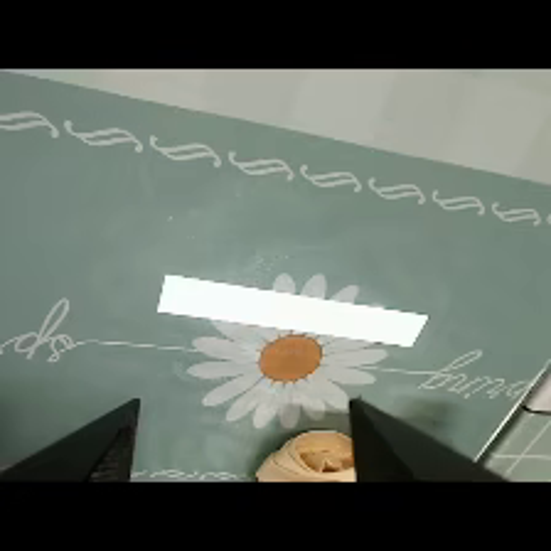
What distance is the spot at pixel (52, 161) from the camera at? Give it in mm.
Around 248 millimetres.
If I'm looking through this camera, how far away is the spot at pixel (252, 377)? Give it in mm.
I'd say 348 millimetres.
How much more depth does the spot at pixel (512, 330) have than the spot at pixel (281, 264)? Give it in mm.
My estimate is 63 millimetres.
